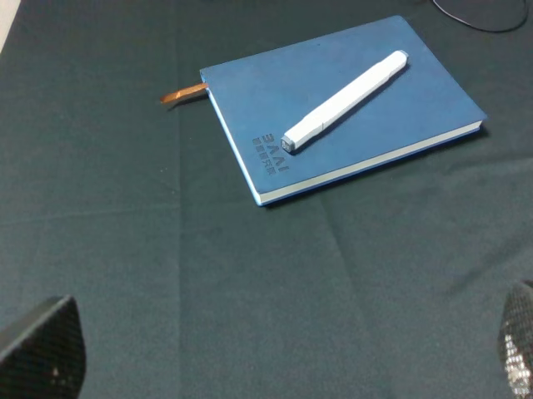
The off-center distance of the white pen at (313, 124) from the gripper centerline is 3 cm right.
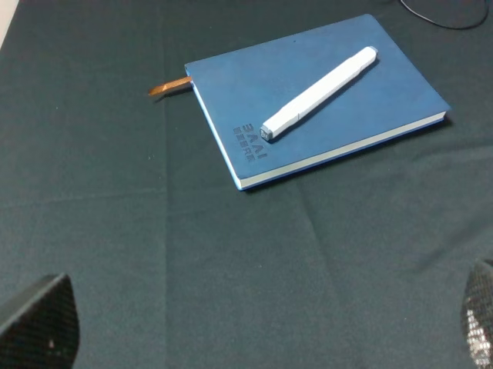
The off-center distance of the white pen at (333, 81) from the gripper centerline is 7 cm right.
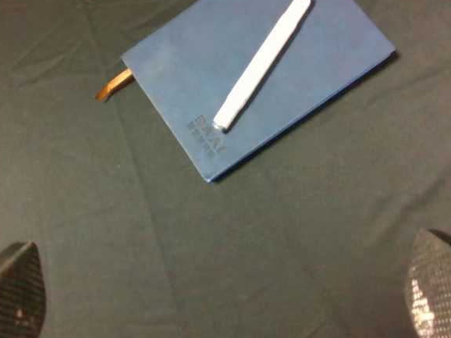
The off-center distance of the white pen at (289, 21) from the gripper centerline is 7 cm right.
